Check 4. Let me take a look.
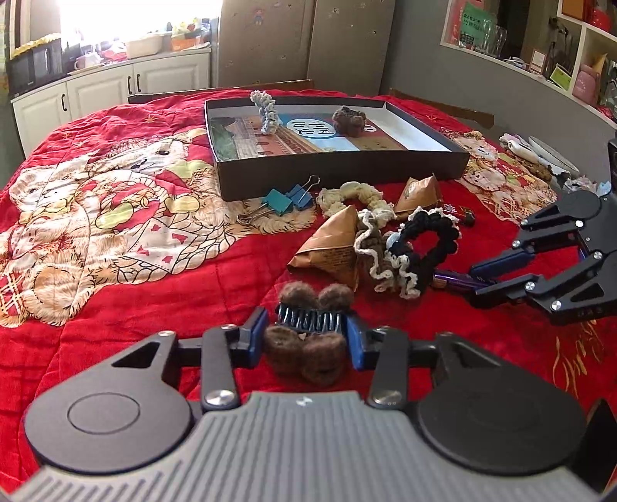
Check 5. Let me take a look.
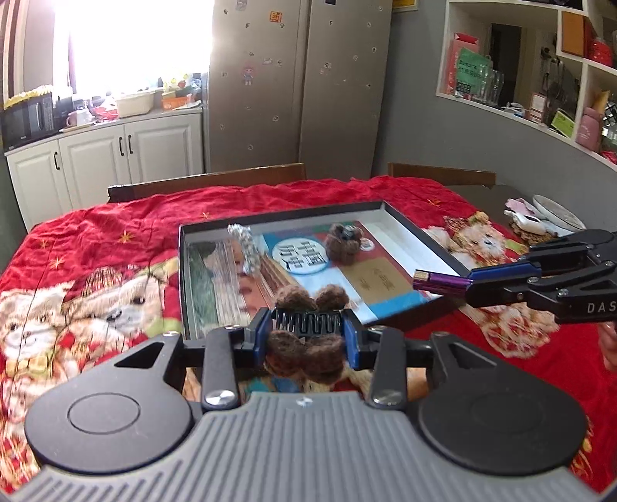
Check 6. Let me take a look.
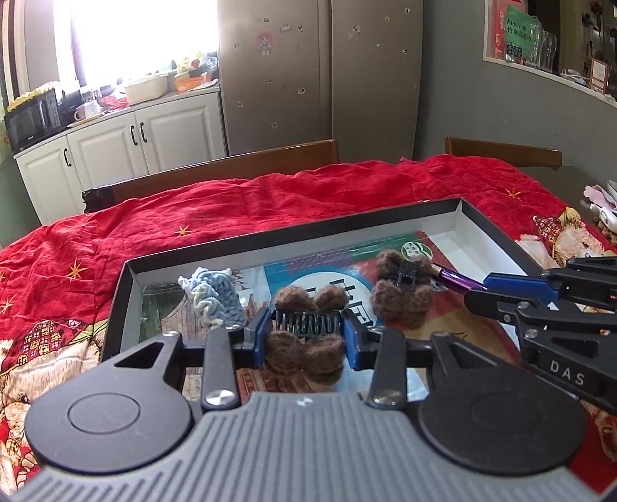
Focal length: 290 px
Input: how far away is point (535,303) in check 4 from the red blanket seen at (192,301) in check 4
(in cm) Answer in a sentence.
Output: It comes to 23 cm.
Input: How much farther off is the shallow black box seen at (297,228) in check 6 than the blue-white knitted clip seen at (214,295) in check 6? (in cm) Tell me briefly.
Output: Roughly 8 cm.
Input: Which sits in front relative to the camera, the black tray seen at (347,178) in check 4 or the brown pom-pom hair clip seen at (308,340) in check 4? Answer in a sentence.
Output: The brown pom-pom hair clip is closer to the camera.
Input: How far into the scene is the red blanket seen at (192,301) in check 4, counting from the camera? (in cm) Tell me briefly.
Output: Looks like 17 cm.
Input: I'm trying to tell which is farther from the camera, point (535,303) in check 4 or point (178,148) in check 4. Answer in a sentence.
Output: The more distant is point (178,148) in check 4.
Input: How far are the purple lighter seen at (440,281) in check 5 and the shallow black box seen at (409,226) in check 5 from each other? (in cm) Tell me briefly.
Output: Approximately 24 cm.
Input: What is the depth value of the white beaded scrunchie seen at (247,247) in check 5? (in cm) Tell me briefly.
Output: Around 30 cm.
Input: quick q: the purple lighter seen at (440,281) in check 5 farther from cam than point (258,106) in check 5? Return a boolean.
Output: False
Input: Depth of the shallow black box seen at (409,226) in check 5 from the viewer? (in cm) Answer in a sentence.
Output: It's 41 cm away.
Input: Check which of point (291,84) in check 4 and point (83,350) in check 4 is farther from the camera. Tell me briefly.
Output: Point (291,84) in check 4.
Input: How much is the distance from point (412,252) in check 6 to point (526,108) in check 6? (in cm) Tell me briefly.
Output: Straight line: 98 cm.
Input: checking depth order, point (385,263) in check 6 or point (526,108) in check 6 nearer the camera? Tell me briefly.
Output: Point (385,263) in check 6.
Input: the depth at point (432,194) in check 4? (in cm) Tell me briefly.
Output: Around 23 cm.
